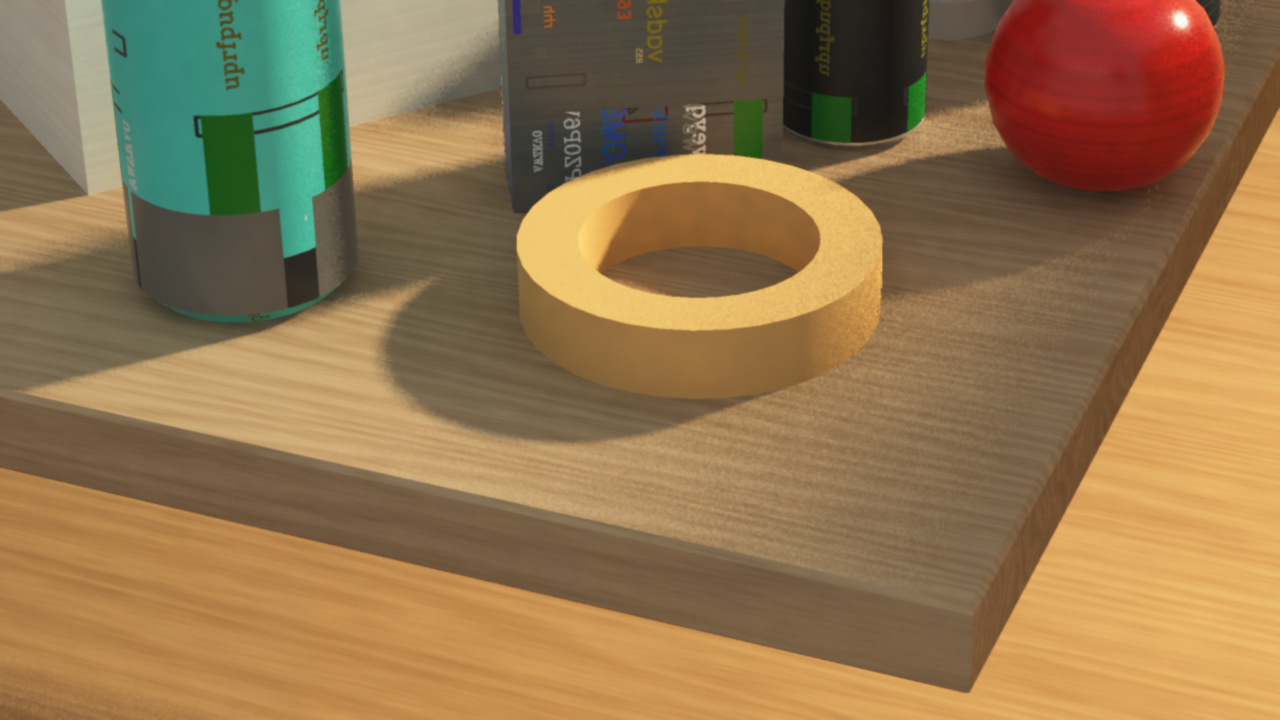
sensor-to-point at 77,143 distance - 102.8 centimeters
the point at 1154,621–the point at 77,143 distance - 108.3 centimeters
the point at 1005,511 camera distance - 86.0 centimeters
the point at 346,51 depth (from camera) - 106.0 centimeters
